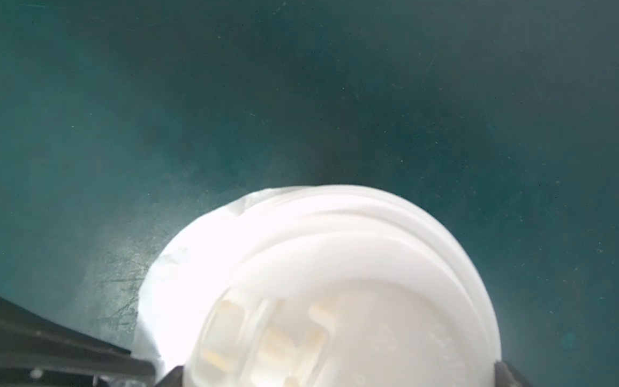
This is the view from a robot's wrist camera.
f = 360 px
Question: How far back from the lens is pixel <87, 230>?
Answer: 0.295 m

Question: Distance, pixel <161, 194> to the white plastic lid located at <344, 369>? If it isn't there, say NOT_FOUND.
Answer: 0.242 m

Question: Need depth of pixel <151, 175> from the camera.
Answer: 0.293 m

